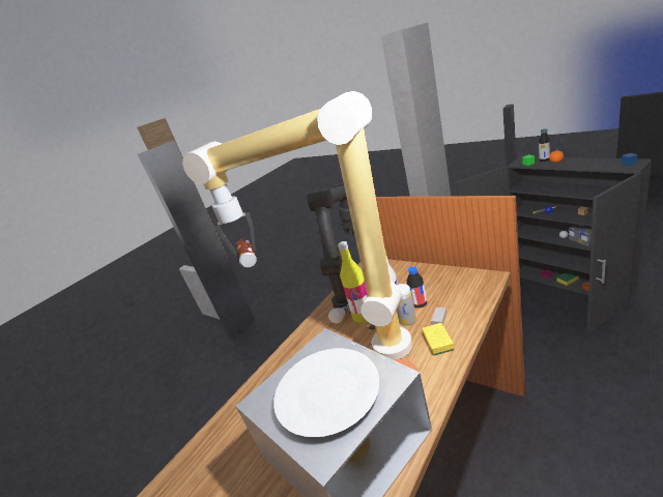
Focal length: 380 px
### closest to cam between the plate near <326, 392> and the spot at pixel <369, 289>?
plate near <326, 392>

### quick check: the jar near <406, 307> or the spot at pixel <567, 300> closer to cam?
jar near <406, 307>

### Estimate depth: the can near <246, 253>. [mm] Number only.
1191

### Under 3000 mm from the camera, the sponge near <437, 339>? Answer yes or no.
Yes.

### Estimate depth: the spot at pixel <632, 487>. [mm] Number only.
1331

